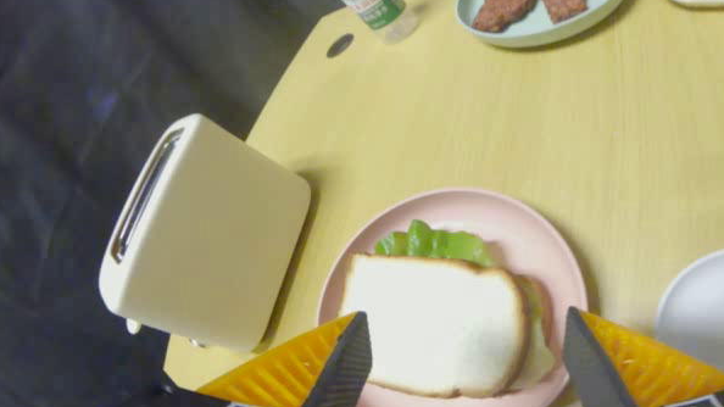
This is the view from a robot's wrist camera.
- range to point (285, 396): 0.094 meters
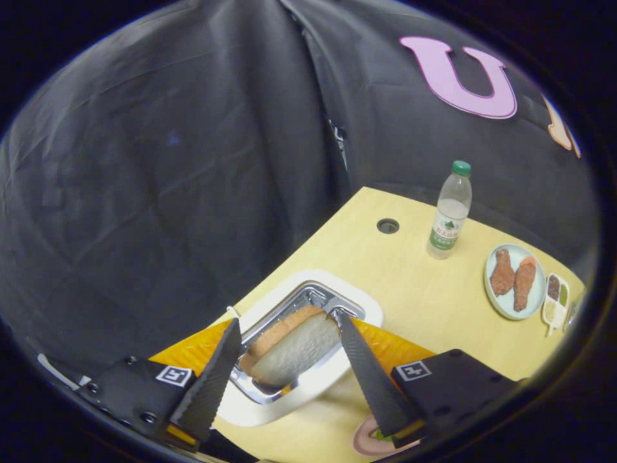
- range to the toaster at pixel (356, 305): 0.182 meters
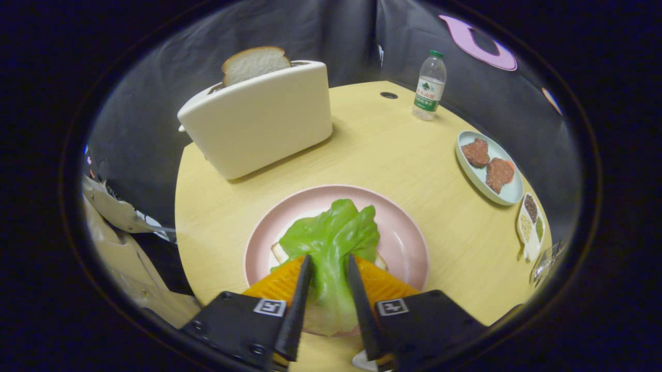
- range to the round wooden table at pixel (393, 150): 0.291 meters
